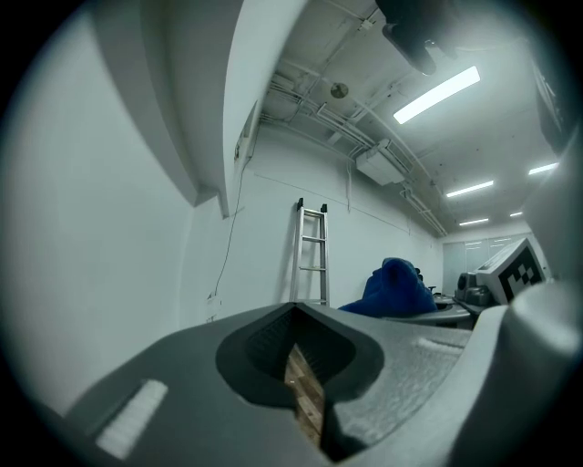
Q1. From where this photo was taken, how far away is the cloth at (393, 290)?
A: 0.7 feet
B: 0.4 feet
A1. B: 0.4 feet

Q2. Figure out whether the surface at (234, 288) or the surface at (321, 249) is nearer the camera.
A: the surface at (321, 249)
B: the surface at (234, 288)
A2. B: the surface at (234, 288)

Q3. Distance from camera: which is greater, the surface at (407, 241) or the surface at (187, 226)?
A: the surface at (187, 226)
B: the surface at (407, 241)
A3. B: the surface at (407, 241)

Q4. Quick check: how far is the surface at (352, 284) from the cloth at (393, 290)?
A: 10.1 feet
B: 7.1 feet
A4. B: 7.1 feet

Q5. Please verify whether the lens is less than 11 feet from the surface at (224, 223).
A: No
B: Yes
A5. B: Yes

